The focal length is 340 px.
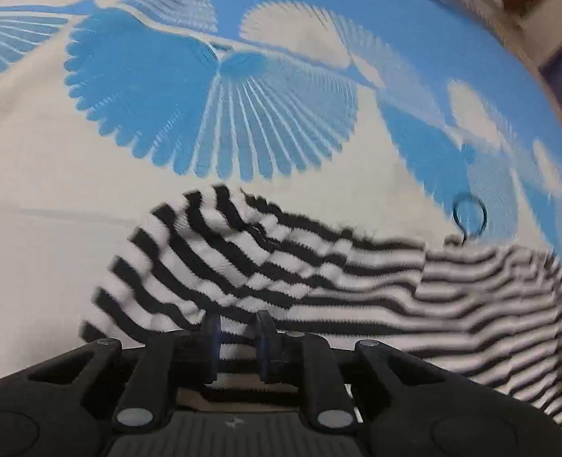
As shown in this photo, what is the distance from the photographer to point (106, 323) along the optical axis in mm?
136

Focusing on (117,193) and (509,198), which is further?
(509,198)

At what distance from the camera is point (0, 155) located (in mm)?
139

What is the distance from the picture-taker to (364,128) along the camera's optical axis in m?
0.27

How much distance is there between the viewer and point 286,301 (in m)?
0.18

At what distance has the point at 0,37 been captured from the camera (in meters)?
0.16

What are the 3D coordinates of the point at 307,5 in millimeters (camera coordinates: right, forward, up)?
(40, 338, 263)

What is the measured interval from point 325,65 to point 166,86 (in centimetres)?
15.6

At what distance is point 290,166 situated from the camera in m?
0.22

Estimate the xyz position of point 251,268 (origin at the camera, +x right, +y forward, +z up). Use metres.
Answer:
(-0.016, 0.178, -0.021)

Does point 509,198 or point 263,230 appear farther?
point 509,198

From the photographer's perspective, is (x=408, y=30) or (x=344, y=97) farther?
(x=408, y=30)

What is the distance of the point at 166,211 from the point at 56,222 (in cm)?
5.9

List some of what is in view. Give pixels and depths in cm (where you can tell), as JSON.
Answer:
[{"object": "blue-and-cream patterned bedsheet", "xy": [18, 186], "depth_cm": 13.9}, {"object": "black-and-white striped garment", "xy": [338, 277]}]

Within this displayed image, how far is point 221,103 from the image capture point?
217 mm

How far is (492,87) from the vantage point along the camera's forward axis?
1.664 ft

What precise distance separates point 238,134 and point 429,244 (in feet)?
0.54

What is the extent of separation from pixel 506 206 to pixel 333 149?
0.838ft
